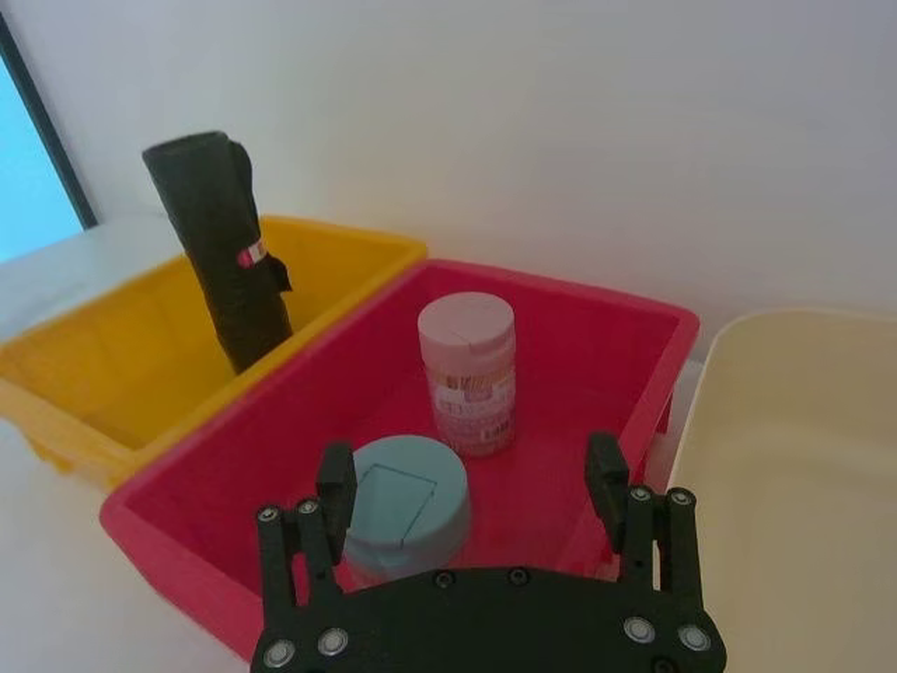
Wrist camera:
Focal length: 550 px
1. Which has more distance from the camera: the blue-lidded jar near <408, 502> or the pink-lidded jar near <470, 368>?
The pink-lidded jar.
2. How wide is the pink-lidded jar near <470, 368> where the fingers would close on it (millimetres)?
45 mm.
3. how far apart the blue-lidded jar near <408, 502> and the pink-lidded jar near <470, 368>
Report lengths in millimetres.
95 mm.
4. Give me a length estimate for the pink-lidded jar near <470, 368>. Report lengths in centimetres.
8.9 cm.
